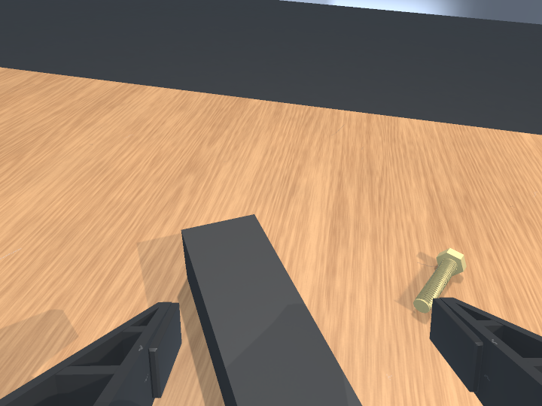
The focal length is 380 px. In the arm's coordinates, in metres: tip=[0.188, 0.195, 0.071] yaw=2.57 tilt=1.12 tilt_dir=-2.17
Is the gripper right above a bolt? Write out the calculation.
Bolt: at (439, 278)
Going straight down, the gripper lands at: (295, 378)
Gap right in the picture ~ 0.076 m
Gap up in the picture ~ 0.062 m
Picture right, in the arm's axes = (cos(yaw), sin(yaw)) = (cos(2.57), sin(2.57)) = (-0.841, 0.541)
Picture up, in the arm's axes = (-sin(yaw), cos(yaw)) = (-0.541, -0.841)
Move = gap right * picture right + gap up * picture up = 0.076 * (-0.841, 0.541) + 0.062 * (-0.541, -0.841) = (-0.097, -0.011) m
Target = tip + move = (0.188, 0.195) + (-0.097, -0.011) = (0.091, 0.184) m
Distance to move = sqrt((-0.097)**2 + (-0.011)**2) = 0.098 m
Lined up (within 0.02 m)? 0.098 >= 0.02, so no
